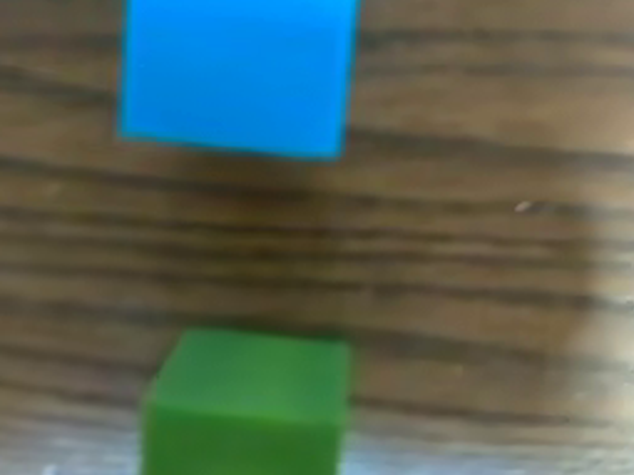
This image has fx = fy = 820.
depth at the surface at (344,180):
12.2 centimeters.
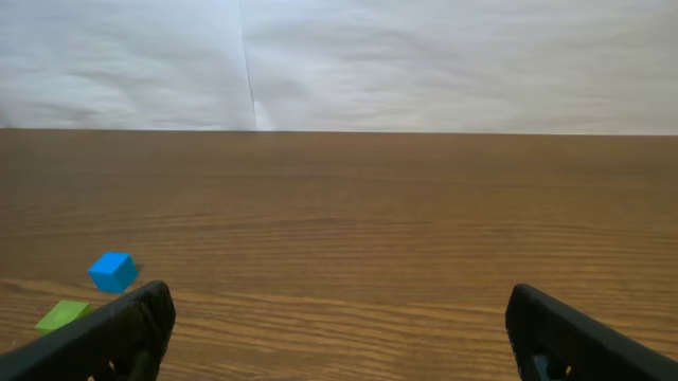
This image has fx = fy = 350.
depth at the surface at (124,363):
8.1 centimeters.
